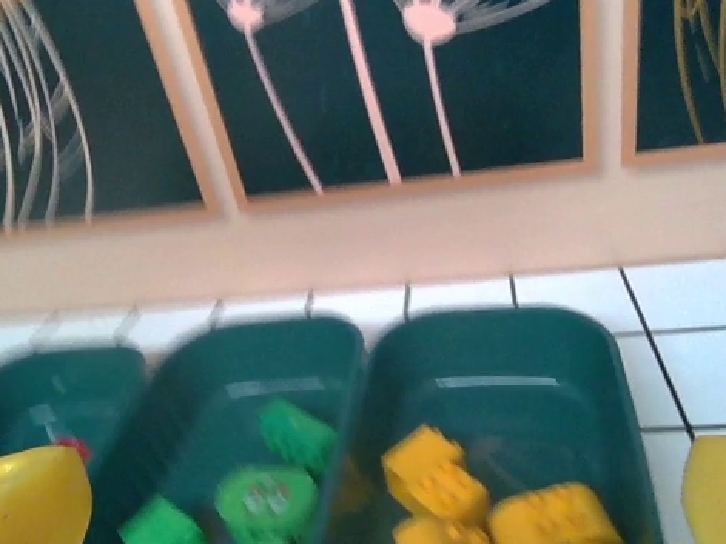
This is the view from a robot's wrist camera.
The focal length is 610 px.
Query: Depth reading at the surface at <191, 3>?
Result: 487 millimetres.
Query: depth from camera for the surface at <3, 501>
Result: 75 millimetres.
Query: What's the camera depth reading for the surface at <421, 496>?
Result: 350 millimetres.
Query: Which has the larger depth value, the surface at <10, 205> or the surface at <253, 456>?
Result: The surface at <10, 205>.
Query: Between the surface at <358, 364> and the surface at <370, 17>, what's closest to the camera?
Result: The surface at <358, 364>.
